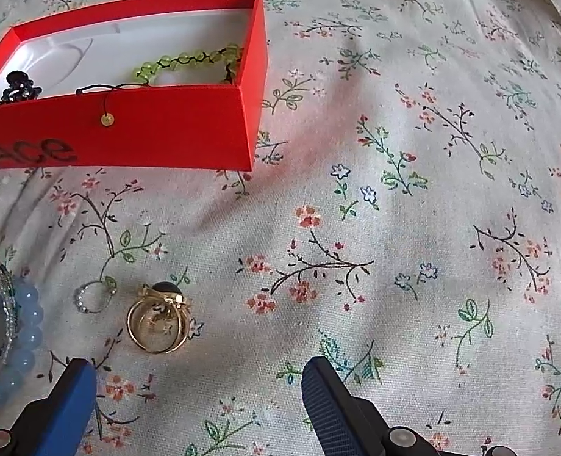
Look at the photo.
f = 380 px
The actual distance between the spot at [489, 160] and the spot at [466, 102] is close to 4.8 centimetres.
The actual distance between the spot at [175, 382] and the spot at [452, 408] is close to 11.8 centimetres.
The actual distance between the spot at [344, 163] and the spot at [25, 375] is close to 18.2 centimetres.
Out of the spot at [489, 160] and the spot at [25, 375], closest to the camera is the spot at [25, 375].
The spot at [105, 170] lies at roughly 19.0 centimetres from the camera.
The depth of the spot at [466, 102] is 22.6 centimetres.
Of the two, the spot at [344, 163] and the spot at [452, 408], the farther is the spot at [344, 163].
